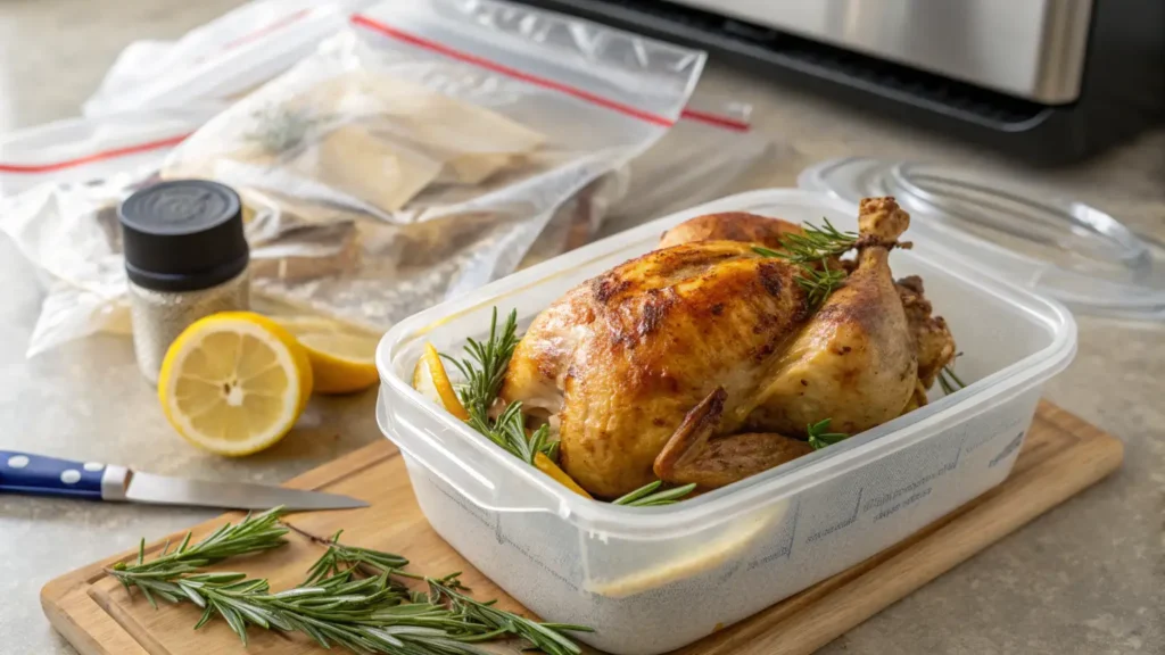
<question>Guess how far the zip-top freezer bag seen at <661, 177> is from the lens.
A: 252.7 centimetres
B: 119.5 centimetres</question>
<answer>B</answer>
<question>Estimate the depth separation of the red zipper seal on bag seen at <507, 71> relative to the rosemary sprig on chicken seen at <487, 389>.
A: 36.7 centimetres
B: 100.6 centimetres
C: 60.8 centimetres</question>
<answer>A</answer>
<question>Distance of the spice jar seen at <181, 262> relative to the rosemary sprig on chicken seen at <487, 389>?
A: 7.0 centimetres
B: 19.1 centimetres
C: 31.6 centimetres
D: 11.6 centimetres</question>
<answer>B</answer>
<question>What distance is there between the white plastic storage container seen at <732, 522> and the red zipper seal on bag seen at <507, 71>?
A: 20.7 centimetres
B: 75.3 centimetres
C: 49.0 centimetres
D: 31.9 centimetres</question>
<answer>C</answer>
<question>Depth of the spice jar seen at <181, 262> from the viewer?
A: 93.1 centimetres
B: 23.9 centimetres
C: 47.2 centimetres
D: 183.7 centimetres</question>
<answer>A</answer>
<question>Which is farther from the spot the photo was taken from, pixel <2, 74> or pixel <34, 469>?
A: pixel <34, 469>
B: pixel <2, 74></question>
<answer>B</answer>
